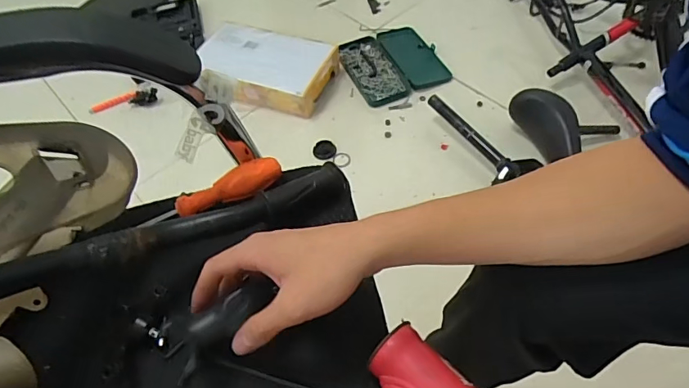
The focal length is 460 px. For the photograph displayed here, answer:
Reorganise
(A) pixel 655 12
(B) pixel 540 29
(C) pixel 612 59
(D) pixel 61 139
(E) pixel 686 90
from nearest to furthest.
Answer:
(E) pixel 686 90 < (D) pixel 61 139 < (A) pixel 655 12 < (C) pixel 612 59 < (B) pixel 540 29

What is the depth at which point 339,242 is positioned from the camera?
0.314m

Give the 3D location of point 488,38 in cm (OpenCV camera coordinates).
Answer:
(43.6, -47.0, 138.1)

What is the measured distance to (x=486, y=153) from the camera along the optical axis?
101.0cm

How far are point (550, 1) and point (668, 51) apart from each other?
1.131 ft

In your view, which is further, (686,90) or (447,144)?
(447,144)

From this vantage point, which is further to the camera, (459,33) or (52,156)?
(459,33)

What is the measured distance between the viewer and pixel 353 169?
105.6 centimetres

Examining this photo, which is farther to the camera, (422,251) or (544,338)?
(544,338)

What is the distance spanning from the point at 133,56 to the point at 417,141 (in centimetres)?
83.8

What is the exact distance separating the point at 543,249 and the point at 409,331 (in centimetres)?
11.4

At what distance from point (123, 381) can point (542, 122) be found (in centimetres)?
95.5

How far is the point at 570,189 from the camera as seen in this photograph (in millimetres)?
295

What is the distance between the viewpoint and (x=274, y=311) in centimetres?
31.1

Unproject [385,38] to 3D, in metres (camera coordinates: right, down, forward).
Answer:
(0.116, -0.437, 1.288)

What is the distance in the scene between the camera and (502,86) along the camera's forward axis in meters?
1.400

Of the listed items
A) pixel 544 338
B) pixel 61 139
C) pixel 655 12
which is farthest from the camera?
pixel 655 12

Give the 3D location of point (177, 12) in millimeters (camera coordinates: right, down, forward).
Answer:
(-508, -550, 1389)

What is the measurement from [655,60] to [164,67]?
4.125 feet

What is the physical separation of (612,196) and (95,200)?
1.269 feet

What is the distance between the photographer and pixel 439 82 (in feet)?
3.919

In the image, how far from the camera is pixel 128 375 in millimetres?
374

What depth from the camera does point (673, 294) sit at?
0.315 metres
